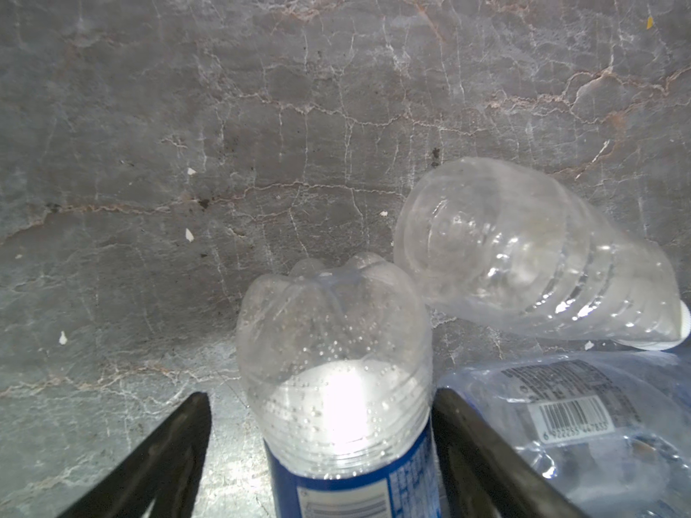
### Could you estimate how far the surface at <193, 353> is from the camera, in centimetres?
Approx. 11.7 cm.

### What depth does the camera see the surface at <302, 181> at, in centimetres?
Approx. 12.7 cm.

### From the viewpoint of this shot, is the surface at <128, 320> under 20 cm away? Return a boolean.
True

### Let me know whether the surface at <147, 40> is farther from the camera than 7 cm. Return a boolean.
True

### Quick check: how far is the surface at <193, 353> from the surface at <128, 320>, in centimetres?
Approx. 2.8 cm.

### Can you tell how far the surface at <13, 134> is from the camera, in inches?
Approx. 3.7 in.

